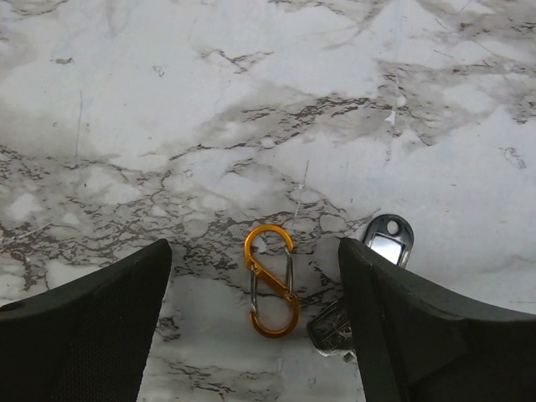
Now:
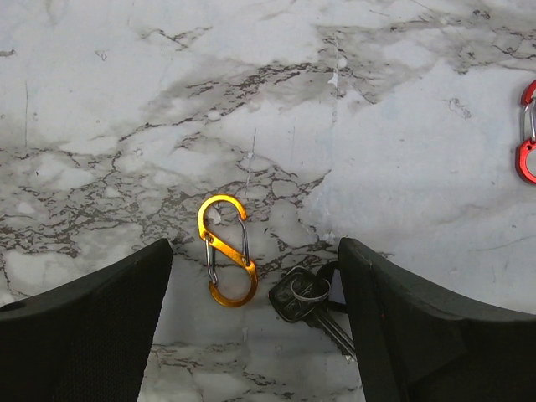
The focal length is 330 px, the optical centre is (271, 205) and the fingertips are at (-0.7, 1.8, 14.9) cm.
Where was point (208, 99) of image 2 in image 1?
[263, 125]
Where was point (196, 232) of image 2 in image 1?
[239, 259]
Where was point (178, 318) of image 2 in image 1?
[215, 343]
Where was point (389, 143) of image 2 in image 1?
[441, 187]
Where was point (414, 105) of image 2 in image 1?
[470, 150]
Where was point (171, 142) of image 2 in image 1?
[222, 166]
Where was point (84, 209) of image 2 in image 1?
[129, 226]
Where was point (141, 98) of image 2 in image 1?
[196, 118]
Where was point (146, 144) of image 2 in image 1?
[197, 166]
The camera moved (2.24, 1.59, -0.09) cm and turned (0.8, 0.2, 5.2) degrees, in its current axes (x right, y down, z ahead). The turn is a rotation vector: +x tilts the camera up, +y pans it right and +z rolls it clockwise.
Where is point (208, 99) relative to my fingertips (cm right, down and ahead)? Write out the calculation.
Same point in image 1: (263, 125)
Lens distortion: small
With the camera's turn undone = (263, 125) rotated by (-0.8, -0.2, -5.2) degrees = (255, 131)
Shift in x = 255 - 208 = 47 px
Pixels from centre = 255 - 271 = -16 px
Depth = (focal length * move right - pixels from centre * move ahead) / shift = (330 * 2.24 - (-16) * (-0.09)) / 47 = (739.2 - 1.44) / 47 = 737.76 / 47 = 15.7 cm
Right of the camera = (x - centre x) * depth / focal length = (208 - 271) * 15.7 / 330 = -3.0 cm
Down from the camera = (y - centre y) * depth / focal length = (99 - 205) * 15.7 / 330 = -5.0 cm
From the fingertips = (right, down, depth) - fingertips = (-3.0, -5.0, 15.7) - (-0.7, 1.8, 14.9) = (-2.3, -6.8, 0.8) cm
If I closed now, would that point be between the fingertips? no
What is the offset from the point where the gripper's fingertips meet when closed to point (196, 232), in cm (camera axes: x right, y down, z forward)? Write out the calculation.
Same point in image 1: (239, 259)
Lens distortion: small
With the camera's turn undone = (239, 259) rotated by (-0.8, -0.2, -5.2) degrees = (243, 266)
Shift in x = 243 - 196 = 47 px
Pixels from centre = 243 - 271 = -28 px
Depth = (focal length * move right - pixels from centre * move ahead) / shift = (330 * 2.24 - (-28) * (-0.09)) / 47 = (739.2 - 2.52) / 47 = 736.68 / 47 = 15.7 cm
Right of the camera = (x - centre x) * depth / focal length = (196 - 271) * 15.7 / 330 = -3.6 cm
Down from the camera = (y - centre y) * depth / focal length = (232 - 205) * 15.7 / 330 = 1.3 cm
From the fingertips = (right, down, depth) - fingertips = (-3.6, 1.3, 15.7) - (-0.7, 1.8, 14.9) = (-2.9, -0.5, 0.8) cm
If I closed now, would that point be between the fingertips? maybe
